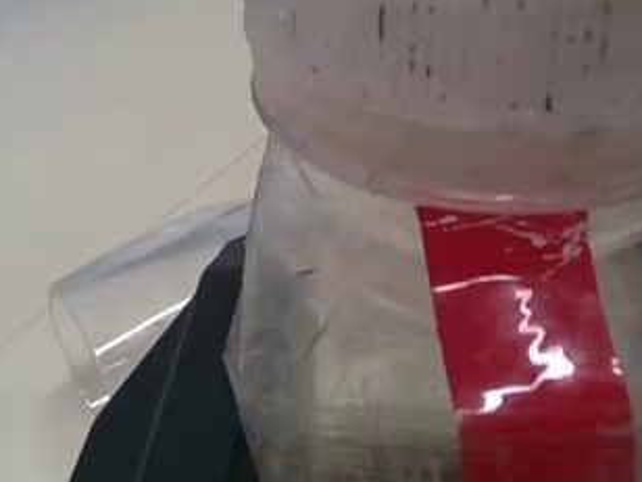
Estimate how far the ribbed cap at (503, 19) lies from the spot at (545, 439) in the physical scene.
2.8 centimeters

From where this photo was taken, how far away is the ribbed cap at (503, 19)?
5.1 centimeters

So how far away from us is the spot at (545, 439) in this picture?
5.4 centimeters

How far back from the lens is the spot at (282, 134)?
6.4 centimeters

